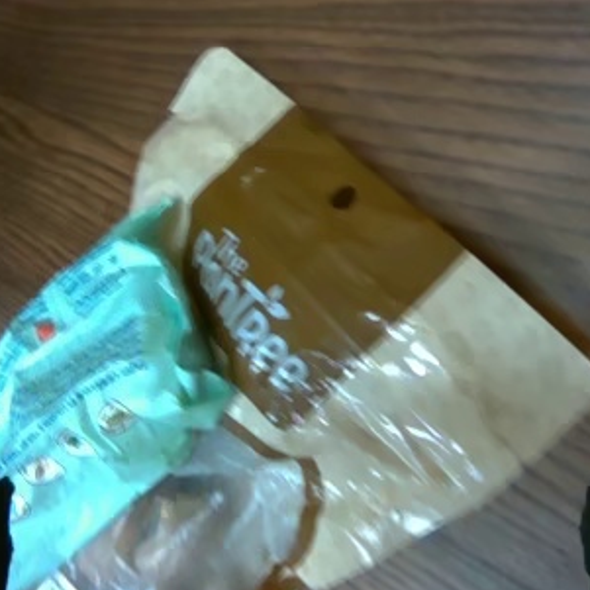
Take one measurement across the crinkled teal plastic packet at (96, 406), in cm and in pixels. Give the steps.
Actual span ≈ 6.2 cm
Endpoints: (20, 316), (158, 479)
Span in pixels = √((158 - 20)² + (479 - 316)²) = 214 px
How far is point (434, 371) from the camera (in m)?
0.15
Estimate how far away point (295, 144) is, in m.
0.18
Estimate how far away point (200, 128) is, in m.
0.20
